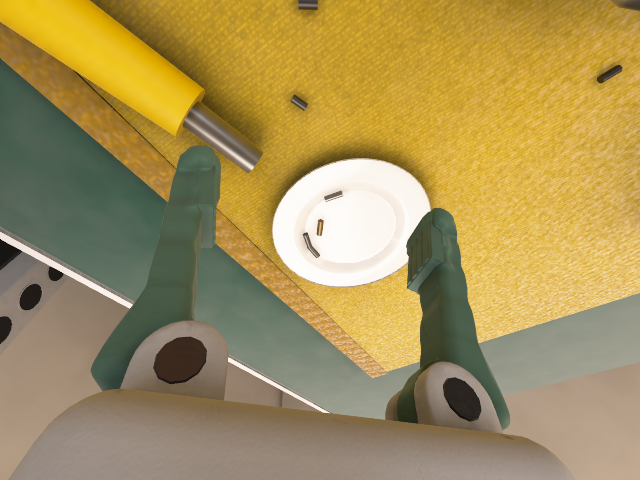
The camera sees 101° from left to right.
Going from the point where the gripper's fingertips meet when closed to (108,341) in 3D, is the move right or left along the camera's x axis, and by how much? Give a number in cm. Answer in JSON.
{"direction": "left", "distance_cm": 4.5}

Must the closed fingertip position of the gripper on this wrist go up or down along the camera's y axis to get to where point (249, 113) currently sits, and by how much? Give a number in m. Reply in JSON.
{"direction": "up", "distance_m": 0.072}

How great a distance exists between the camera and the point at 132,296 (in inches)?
12.65

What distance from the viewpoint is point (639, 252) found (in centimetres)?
30.8

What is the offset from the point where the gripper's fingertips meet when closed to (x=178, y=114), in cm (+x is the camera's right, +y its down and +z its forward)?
(-8.6, -5.5, 2.0)

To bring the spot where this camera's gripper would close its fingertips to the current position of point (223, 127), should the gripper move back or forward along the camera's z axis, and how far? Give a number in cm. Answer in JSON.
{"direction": "forward", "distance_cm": 3.8}

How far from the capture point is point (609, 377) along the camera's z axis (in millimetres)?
1228

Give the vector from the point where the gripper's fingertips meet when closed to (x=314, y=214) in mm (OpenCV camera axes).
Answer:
(-7, -4, 107)

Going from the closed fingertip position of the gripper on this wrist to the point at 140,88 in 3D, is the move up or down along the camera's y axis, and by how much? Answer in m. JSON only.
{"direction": "up", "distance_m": 0.065}

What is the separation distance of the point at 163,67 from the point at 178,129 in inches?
1.28

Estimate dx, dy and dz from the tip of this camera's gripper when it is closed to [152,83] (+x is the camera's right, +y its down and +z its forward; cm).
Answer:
(-9.5, -6.8, 1.1)

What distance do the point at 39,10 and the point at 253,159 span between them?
116mm

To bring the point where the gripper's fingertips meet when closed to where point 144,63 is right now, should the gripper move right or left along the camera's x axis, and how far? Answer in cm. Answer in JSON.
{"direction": "left", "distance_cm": 9.8}

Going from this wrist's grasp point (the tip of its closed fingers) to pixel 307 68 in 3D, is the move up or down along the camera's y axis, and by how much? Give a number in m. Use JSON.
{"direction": "up", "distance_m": 0.095}

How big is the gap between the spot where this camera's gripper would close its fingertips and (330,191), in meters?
0.091

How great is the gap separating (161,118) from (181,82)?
2.4 cm

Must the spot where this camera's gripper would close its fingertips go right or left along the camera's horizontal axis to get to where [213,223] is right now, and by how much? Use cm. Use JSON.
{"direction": "left", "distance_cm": 4.1}

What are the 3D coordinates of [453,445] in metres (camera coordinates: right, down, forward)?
(0.022, 0.034, 0.044)

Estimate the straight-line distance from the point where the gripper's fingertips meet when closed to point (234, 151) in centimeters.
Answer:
8.4

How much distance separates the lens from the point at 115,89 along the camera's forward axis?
146mm
